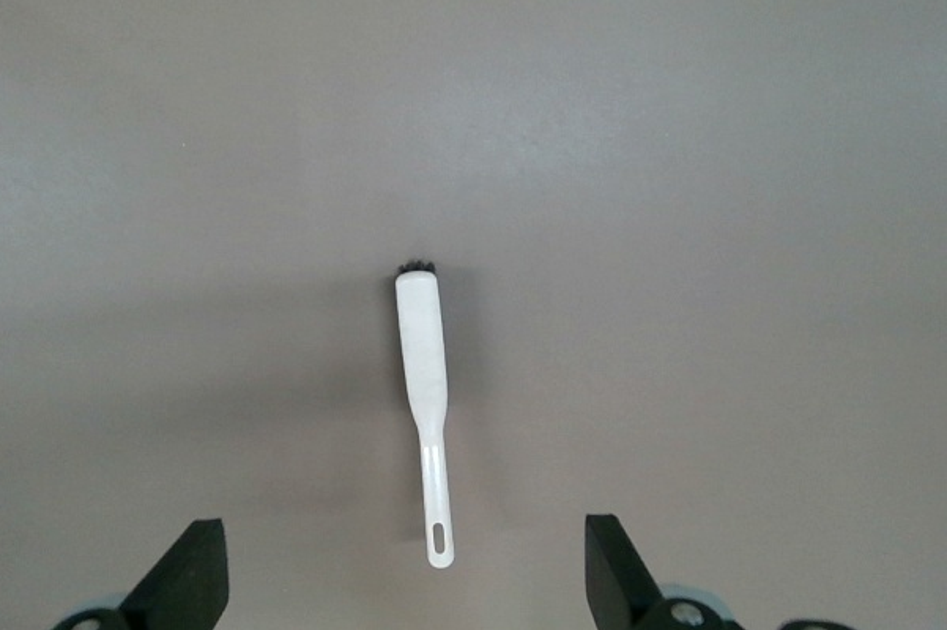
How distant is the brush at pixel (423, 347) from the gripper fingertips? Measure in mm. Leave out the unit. 413
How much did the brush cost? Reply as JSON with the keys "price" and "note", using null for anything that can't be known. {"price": null, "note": "The photo doesn't show what the brush cost, so I can't tell."}
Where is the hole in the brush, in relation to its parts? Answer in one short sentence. The hole is in the end of the handle, at the opposite end from the bristles.
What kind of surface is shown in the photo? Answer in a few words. A plain, smooth greyish surface
